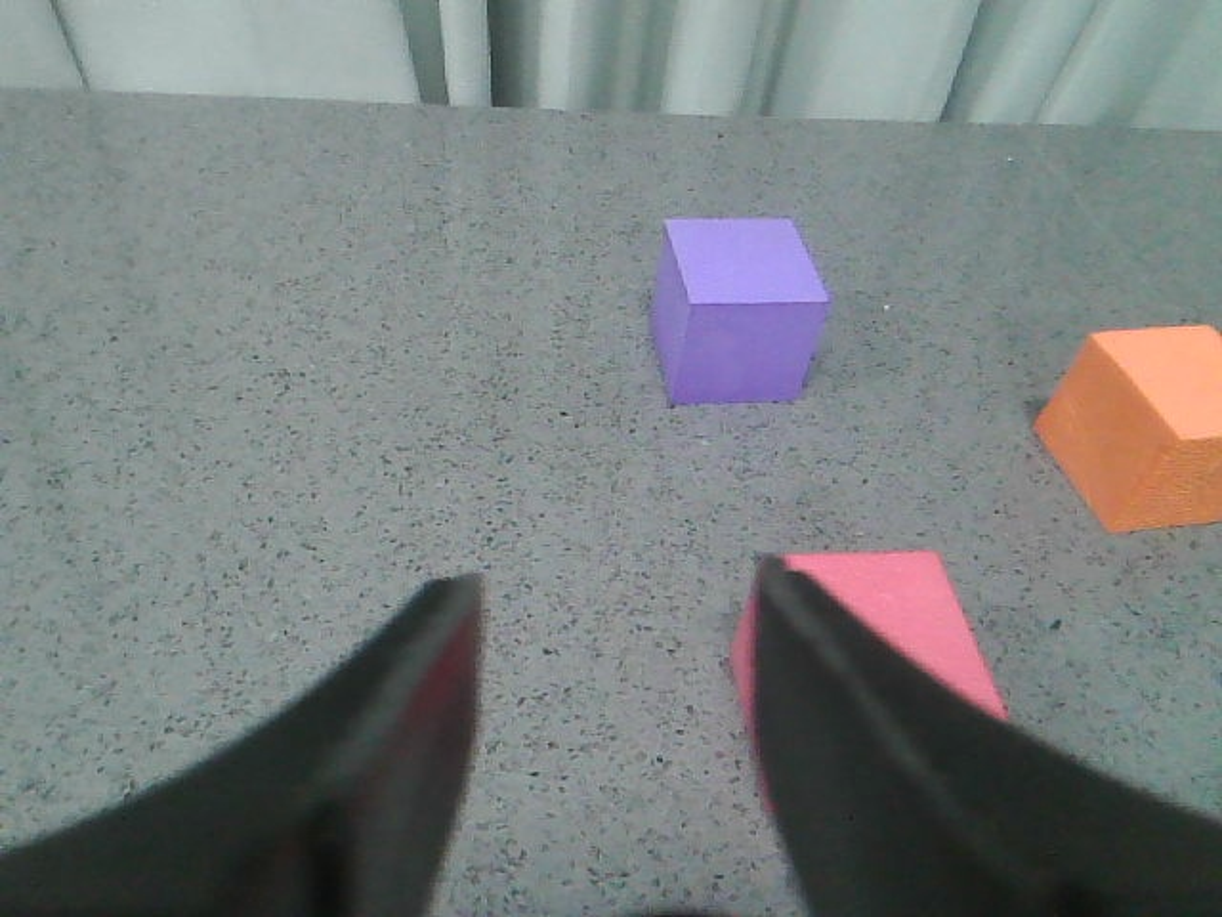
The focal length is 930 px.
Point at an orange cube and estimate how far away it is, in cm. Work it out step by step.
Location: (1131, 421)
Opposite edges: (1128, 331), (1128, 530)
Size in the image = 530 - 331 = 199 px
Physical size ≈ 8.2 cm
Depth = focal length × physical size / size in the image = 930 × 8.2 / 199 = 38.3 cm
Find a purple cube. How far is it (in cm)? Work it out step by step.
Location: (739, 297)
Opposite edges: (741, 218), (741, 400)
Size in the image = 400 - 218 = 182 px
Physical size ≈ 8.3 cm
Depth = focal length × physical size / size in the image = 930 × 8.3 / 182 = 42.4 cm
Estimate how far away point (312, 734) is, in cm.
8.0
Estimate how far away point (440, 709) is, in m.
0.097
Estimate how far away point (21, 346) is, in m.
0.416
